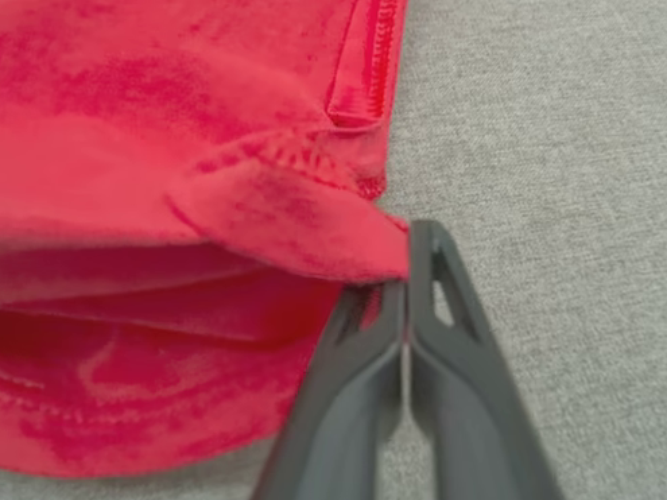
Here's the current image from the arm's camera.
What is the depth value of pixel 200,54? Report lengths in cm. Tell me briefly. -> Maybe 17.4 cm.
Pixel 483,167 is how far from the camera? Report lengths in cm. Tell me briefly. -> Roughly 18.0 cm from the viewpoint.
What depth does the camera see pixel 551,78 at? Report lengths in cm. Tell me briefly. -> I'd estimate 19.9 cm.
Can you measure pixel 391,92 to pixel 519,66? Report lengths in cm. Tell me briefly. -> About 4.7 cm.
